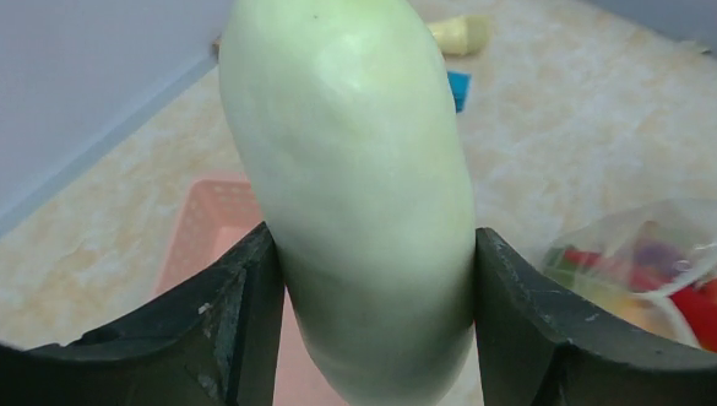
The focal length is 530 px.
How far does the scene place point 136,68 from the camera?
582mm

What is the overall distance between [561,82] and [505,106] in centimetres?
8.1

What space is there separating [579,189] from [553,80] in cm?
15.2

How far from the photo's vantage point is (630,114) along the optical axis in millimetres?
589

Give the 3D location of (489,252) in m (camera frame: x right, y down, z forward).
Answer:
(0.030, 0.011, 0.122)

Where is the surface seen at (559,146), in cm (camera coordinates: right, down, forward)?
(22.0, -6.2, 56.9)

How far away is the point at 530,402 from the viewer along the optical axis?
88mm

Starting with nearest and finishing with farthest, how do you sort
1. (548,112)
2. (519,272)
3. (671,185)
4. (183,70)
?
(519,272)
(671,185)
(548,112)
(183,70)

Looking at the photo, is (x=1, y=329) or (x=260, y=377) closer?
(x=260, y=377)

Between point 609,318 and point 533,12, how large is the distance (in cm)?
67.6

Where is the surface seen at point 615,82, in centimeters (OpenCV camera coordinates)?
(30.7, -14.3, 61.1)

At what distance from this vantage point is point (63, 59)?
506 millimetres

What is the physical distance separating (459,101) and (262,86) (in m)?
0.496

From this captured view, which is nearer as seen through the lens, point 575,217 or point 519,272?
point 519,272

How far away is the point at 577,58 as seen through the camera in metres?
0.632

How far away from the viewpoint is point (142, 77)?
23.54 inches

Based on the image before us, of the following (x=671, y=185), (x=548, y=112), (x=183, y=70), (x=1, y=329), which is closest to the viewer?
(x=1, y=329)

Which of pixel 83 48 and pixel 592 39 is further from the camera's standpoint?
pixel 592 39

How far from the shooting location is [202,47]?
2.121ft

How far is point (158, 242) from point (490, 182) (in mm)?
338

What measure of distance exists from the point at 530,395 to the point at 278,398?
39.4cm

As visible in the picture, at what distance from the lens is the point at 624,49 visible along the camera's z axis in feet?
2.095

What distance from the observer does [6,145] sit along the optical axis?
1.678 feet
